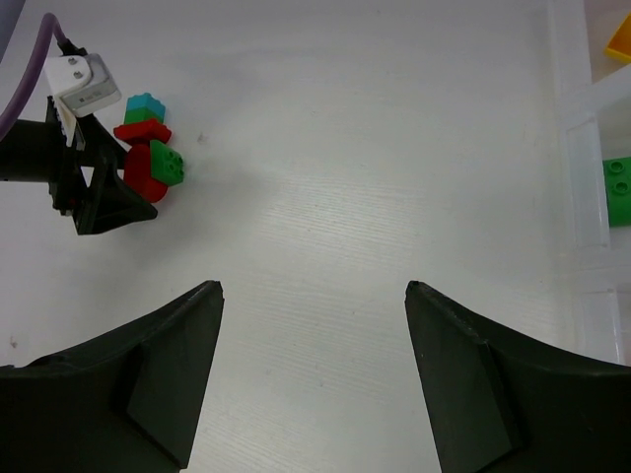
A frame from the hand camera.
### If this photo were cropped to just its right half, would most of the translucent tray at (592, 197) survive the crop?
yes

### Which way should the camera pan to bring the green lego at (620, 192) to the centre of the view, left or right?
right

